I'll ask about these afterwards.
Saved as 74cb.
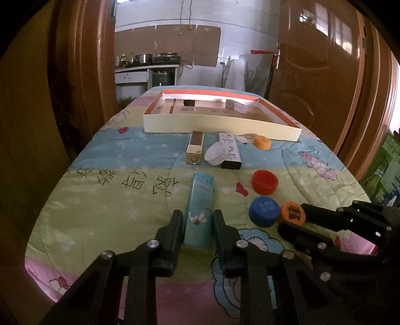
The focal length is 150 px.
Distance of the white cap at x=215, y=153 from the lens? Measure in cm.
approx. 18.8 cm
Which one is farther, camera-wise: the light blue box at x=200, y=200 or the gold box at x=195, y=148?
the gold box
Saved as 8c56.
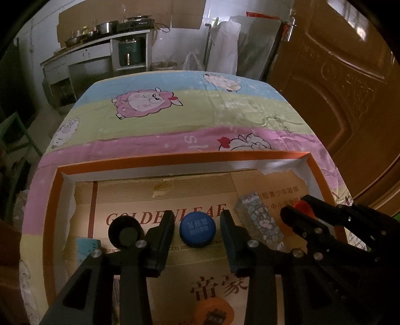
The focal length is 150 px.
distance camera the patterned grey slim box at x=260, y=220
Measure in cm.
approx. 11.8 cm
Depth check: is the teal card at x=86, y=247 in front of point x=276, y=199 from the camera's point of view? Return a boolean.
true
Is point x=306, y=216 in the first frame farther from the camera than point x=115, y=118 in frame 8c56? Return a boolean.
false
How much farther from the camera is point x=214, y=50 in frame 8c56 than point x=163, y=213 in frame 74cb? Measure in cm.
80.5 cm
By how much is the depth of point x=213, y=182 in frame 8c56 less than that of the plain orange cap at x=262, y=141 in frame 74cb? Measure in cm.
7.1 cm
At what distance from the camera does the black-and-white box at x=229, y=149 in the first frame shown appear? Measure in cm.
approx. 20.1 cm
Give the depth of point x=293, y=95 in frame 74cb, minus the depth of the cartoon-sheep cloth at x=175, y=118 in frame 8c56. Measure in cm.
53.2 cm
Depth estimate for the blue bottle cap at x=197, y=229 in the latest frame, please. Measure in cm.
approx. 11.5 cm
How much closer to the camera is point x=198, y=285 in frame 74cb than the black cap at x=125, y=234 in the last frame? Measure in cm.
2.3 cm
